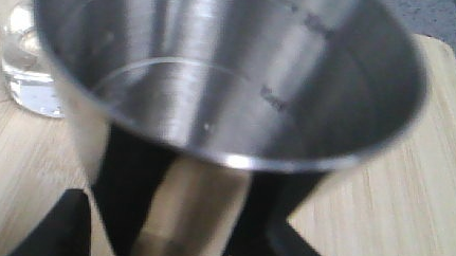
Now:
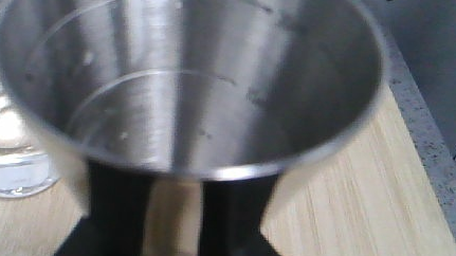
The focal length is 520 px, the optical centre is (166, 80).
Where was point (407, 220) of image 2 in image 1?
out of view
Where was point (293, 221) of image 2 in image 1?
[346, 182]
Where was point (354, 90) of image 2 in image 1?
on the gripper
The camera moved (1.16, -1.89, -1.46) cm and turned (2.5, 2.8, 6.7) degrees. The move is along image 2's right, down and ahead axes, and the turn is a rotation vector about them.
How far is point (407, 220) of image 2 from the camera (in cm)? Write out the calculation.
Match in image 1: out of view, so can't triangulate
Depth by eye ≈ 23.2 cm
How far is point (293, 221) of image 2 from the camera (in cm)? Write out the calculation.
Match in image 1: (346, 182)
Lens distortion: small
Corrected for the turn = (346, 182) rotated by (-2.5, -2.8, -6.7) degrees = (331, 184)
Disparity in x = 331 - 293 = 38 px
Pixels from centre = 331 - 166 = 165 px
Depth = (focal length * move right - pixels from centre * move ahead) / disparity = (520 * 1.16 - 165 * (-1.46)) / 38 = (603.2 - (-240.9)) / 38 = 844.1 / 38 = 22.2 cm
